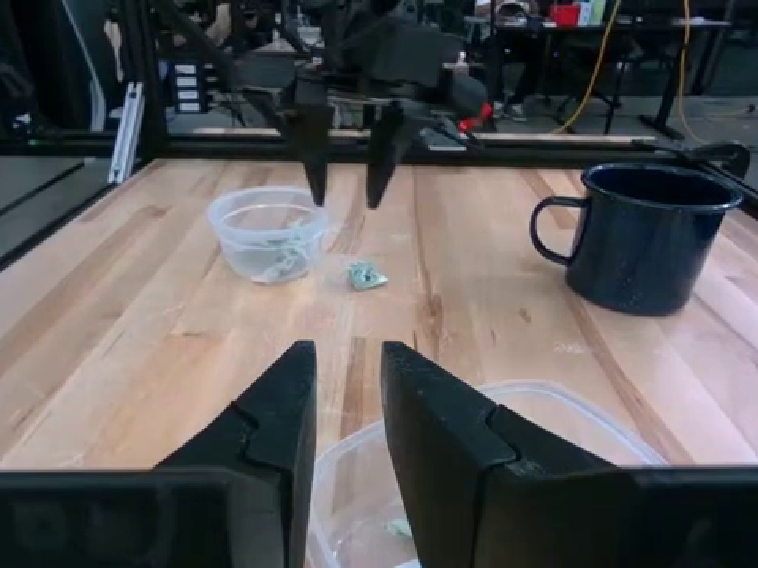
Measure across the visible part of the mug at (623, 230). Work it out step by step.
Physical span ≈ 12.8 cm
Edges: (588, 299), (660, 162)
Span in the image = √((660 − 588)² + (299 − 162)²) = 155 px
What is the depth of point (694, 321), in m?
0.39
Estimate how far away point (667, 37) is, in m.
3.31
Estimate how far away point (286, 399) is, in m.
0.08
